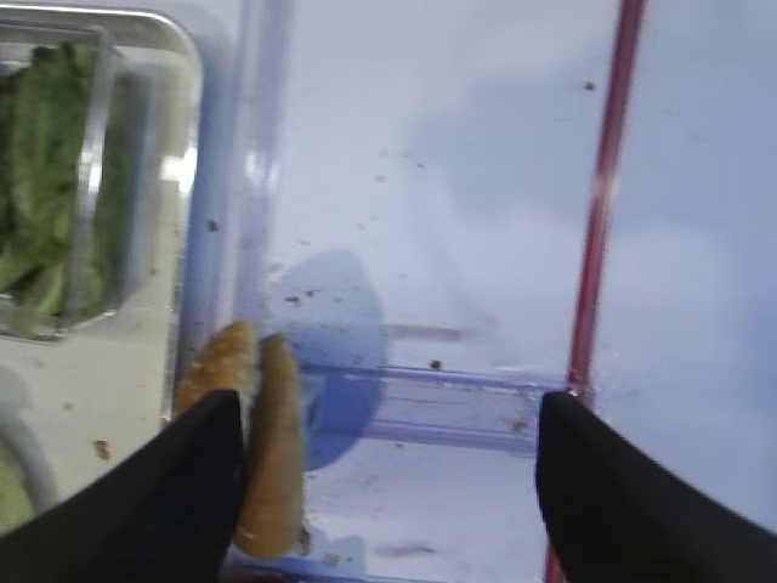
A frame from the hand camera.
I need to center on the red strip @ (624, 51). Shift left or right?
Answer:
right
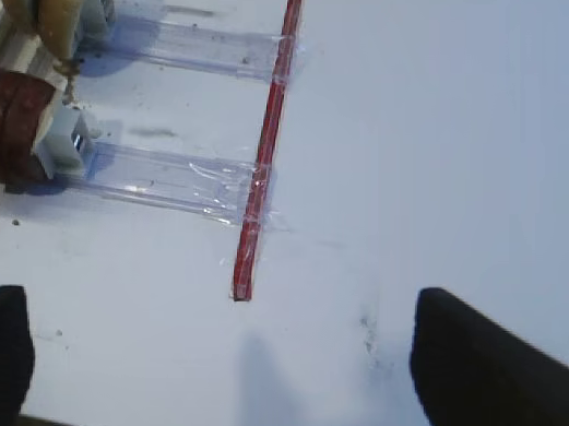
I need to center on the red strip. Shift left or right?
Answer:
right
